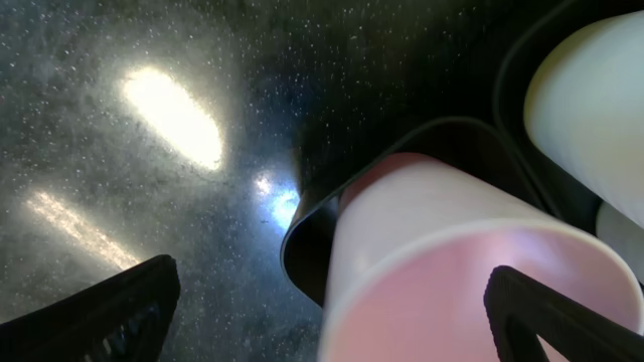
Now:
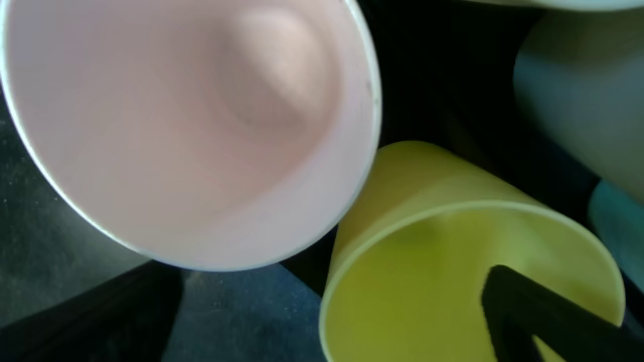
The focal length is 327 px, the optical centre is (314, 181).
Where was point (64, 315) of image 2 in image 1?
on the gripper
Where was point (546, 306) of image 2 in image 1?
on the gripper
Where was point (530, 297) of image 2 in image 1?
on the gripper
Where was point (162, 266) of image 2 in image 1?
on the gripper
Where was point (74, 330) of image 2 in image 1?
on the gripper
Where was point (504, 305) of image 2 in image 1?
on the gripper
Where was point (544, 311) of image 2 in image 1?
on the gripper
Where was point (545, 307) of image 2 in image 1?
on the gripper
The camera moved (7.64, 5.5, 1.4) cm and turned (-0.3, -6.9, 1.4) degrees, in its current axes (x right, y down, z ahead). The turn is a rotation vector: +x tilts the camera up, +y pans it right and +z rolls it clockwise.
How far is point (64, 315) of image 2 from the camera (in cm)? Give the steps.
Match in image 1: it moves with the camera, so can't triangulate
Depth ~ 6.7 cm
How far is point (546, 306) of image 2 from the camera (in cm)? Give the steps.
Match in image 1: it moves with the camera, so can't triangulate
Depth ~ 7.2 cm
